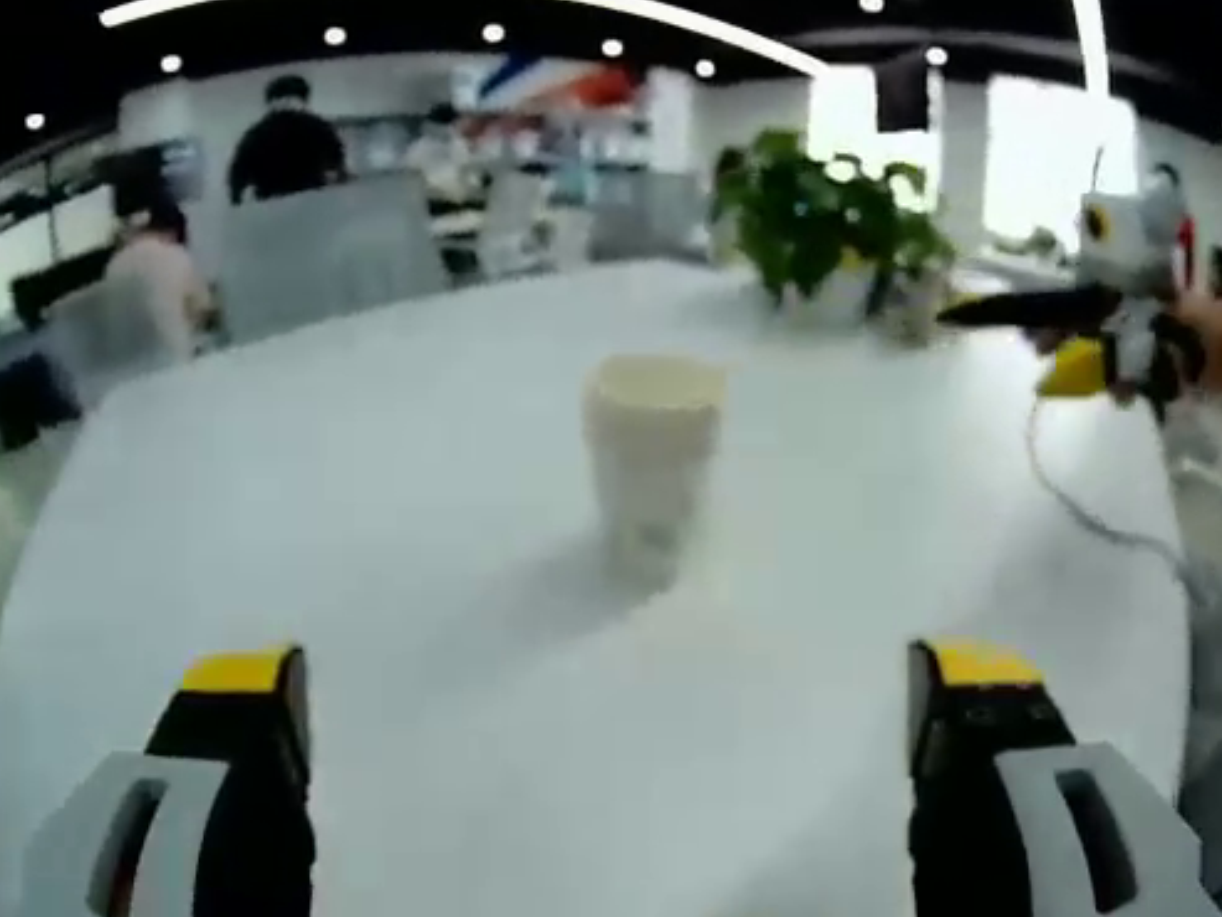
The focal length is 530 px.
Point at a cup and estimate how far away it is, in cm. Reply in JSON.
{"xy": [653, 467], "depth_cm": 24.9}
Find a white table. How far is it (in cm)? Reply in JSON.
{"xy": [368, 561], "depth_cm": 30.7}
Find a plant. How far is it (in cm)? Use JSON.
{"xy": [819, 219], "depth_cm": 64.5}
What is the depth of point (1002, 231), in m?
3.734
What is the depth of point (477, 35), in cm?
415.0
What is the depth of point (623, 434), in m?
0.247
